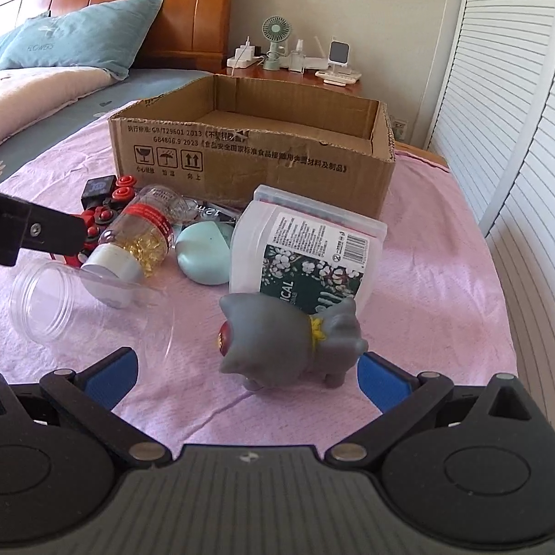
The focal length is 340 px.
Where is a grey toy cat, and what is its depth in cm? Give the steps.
Position in the image: (272, 343)
Endpoints: (219, 342), (363, 339)
Span in pixels = √((363 − 219)² + (342 − 339)²) = 144 px
Physical span ≈ 7.3 cm
Distance = focal length × physical span / span in pixels = 340 × 7.3 / 144 = 17.2 cm
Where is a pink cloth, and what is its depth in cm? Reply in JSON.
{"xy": [434, 311], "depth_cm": 23.3}
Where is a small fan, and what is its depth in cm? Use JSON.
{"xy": [277, 28], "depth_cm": 96.4}
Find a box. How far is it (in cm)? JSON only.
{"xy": [215, 138], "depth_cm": 26.0}
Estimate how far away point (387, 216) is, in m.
0.321
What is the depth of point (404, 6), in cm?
89.4
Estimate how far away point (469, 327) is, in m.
0.219
